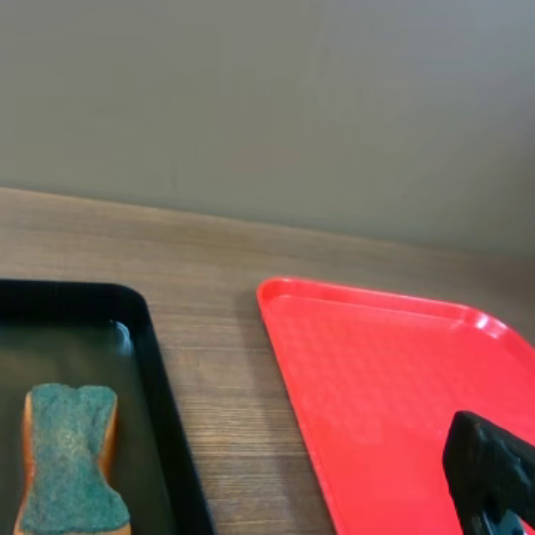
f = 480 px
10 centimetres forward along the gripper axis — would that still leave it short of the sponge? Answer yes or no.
No

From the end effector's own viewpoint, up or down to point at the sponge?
Down

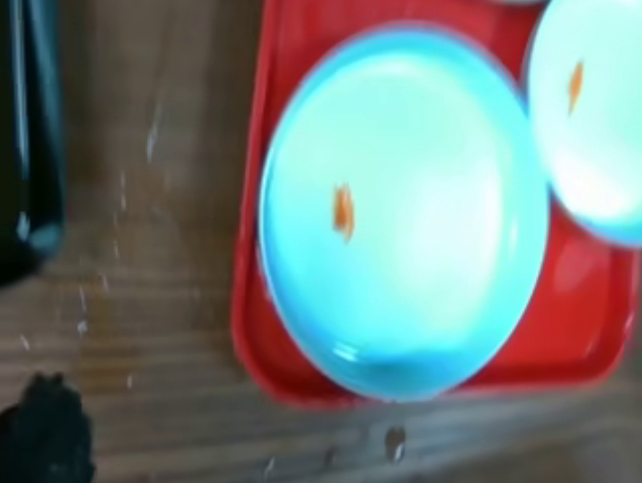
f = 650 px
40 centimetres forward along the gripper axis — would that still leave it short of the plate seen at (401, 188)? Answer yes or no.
No

